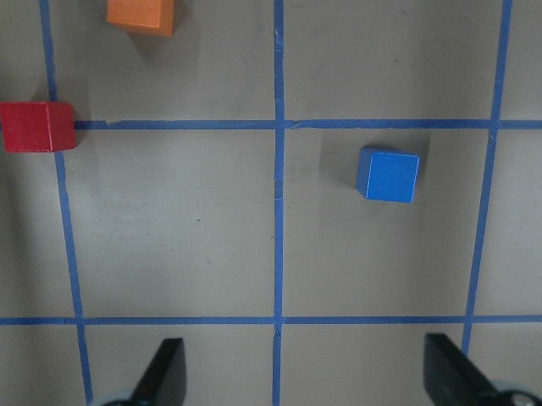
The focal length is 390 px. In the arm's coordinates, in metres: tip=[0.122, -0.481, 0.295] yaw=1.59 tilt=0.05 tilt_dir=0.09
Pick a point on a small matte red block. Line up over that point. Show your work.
Small matte red block: at (35, 126)
Spot straight below the gripper: (282, 210)
Gap right in the image ≈ -0.242 m
Gap up in the image ≈ 0.100 m
Image right, in the arm's axes = (cos(yaw), sin(yaw)) = (cos(1.59), sin(1.59)) = (-0.019, 1.000)
Image up, in the arm's axes = (-sin(yaw), cos(yaw)) = (-1.000, -0.019)
Move = gap right × image right + gap up × image up = -0.242 × (-0.019, 1.000) + 0.100 × (-1.000, -0.019) = (-0.095, -0.244) m
Goal = tip + move = (0.122, -0.481) + (-0.095, -0.244) = (0.027, -0.725) m
Distance to move = √((-0.095)² + (-0.244)²) = 0.262 m
Lined up to begin with (within 0.02 m)? 0.262 ≥ 0.02, so no
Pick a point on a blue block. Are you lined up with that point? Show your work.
Blue block: at (386, 171)
Spot straight below the gripper: (282, 210)
Gap right in the image ≈ 0.105 m
Gap up in the image ≈ 0.047 m
Image right, in the arm's axes = (cos(yaw), sin(yaw)) = (cos(1.59), sin(1.59)) = (-0.019, 1.000)
Image up, in the arm's axes = (-sin(yaw), cos(yaw)) = (-1.000, -0.019)
Move = gap right × image right + gap up × image up = 0.105 × (-0.019, 1.000) + 0.047 × (-1.000, -0.019) = (-0.049, 0.104) m
Goal = tip + move = (0.122, -0.481) + (-0.049, 0.104) = (0.073, -0.377) m
Distance to move = √((-0.049)² + 0.104²) = 0.115 m
Lined up (within 0.02 m)? 0.115 ≥ 0.02, so no
